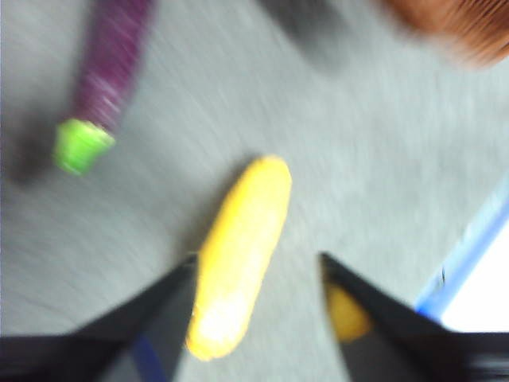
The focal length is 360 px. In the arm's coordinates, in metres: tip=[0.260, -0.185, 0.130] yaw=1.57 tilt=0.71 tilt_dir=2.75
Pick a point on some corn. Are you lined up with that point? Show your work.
Corn: pixel (239, 255)
Going straight down, the gripper lands at: (216, 277)
Offset right in the picture ≈ 0.014 m
Offset up in the picture ≈ 0.013 m
Picture right, in the arm's axes = (cos(yaw), sin(yaw)) = (cos(1.57), sin(1.57)) = (0.001, 1.000)
Picture up, in the arm's axes = (-sin(yaw), cos(yaw)) = (-1.000, 0.001)
Move = offset right * picture right + offset up * picture up = 0.014 * (0.001, 1.000) + 0.013 * (-1.000, 0.001) = (-0.013, 0.014) m
Target = tip + move = (0.260, -0.185) + (-0.013, 0.014) = (0.247, -0.171) m
Distance to move = sqrt((-0.013)^2 + 0.014^2) = 0.019 m
Lined up (within 0.02 m)? 0.019 < 0.02, so yes
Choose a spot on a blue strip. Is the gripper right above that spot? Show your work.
Blue strip: pixel (469, 239)
Going straight down, the gripper lands at: (216, 277)
Offset right in the picture ≈ 0.241 m
Offset up in the picture ≈ 0.039 m
Picture right, in the arm's axes = (cos(yaw), sin(yaw)) = (cos(1.57), sin(1.57)) = (0.001, 1.000)
Picture up, in the arm's axes = (-sin(yaw), cos(yaw)) = (-1.000, 0.001)
Move = offset right * picture right + offset up * picture up = 0.241 * (0.001, 1.000) + 0.039 * (-1.000, 0.001) = (-0.039, 0.241) m
Target = tip + move = (0.260, -0.185) + (-0.039, 0.241) = (0.221, 0.056) m
Distance to move = sqrt((-0.039)^2 + 0.241^2) = 0.244 m
Lined up (within 0.02 m)? 0.244 >= 0.02, so no
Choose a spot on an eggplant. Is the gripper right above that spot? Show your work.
Eggplant: pixel (112, 72)
Going straight down, the gripper lands at: (216, 277)
Offset right in the picture ≈ -0.068 m
Offset up in the picture ≈ 0.123 m
Picture right, in the arm's axes = (cos(yaw), sin(yaw)) = (cos(1.57), sin(1.57)) = (0.001, 1.000)
Picture up, in the arm's axes = (-sin(yaw), cos(yaw)) = (-1.000, 0.001)
Move = offset right * picture right + offset up * picture up = -0.068 * (0.001, 1.000) + 0.123 * (-1.000, 0.001) = (-0.123, -0.068) m
Target = tip + move = (0.260, -0.185) + (-0.123, -0.068) = (0.137, -0.253) m
Distance to move = sqrt((-0.123)^2 + (-0.068)^2) = 0.141 m
Lined up (within 0.02 m)? 0.141 >= 0.02, so no
